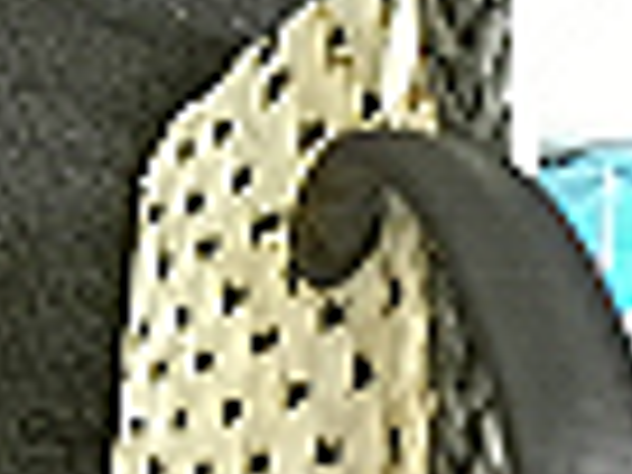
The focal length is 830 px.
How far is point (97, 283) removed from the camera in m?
0.29

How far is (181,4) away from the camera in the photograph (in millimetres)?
346

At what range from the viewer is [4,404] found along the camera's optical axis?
268 millimetres

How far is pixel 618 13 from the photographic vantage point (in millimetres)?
225

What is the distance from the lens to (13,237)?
286 mm

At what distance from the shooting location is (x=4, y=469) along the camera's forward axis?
26.2 centimetres

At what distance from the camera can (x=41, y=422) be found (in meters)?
0.27

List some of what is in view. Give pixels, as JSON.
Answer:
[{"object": "basket", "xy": [264, 422]}]

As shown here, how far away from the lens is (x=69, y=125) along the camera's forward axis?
30.8cm

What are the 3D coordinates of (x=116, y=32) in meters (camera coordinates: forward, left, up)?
(0.328, 0.076, 0.078)
